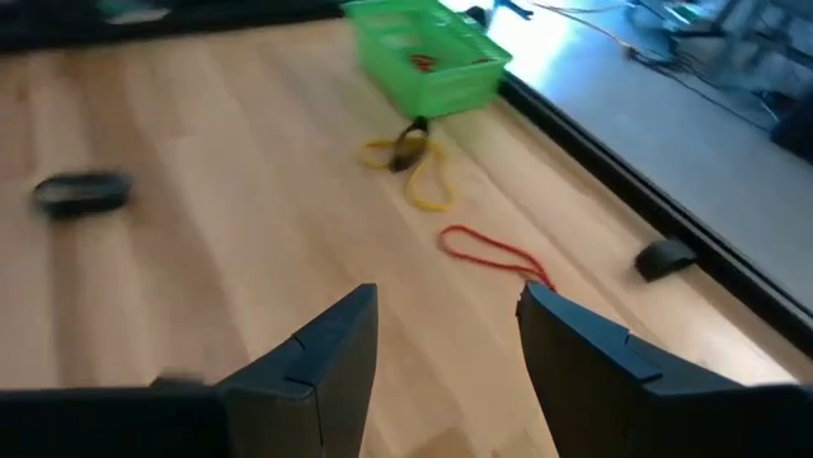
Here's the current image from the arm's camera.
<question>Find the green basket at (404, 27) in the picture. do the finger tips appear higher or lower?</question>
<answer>Lower.</answer>
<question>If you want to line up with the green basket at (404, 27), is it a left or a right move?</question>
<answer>Left.</answer>
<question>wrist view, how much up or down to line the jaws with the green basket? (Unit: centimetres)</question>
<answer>Up: 10.5 centimeters.</answer>
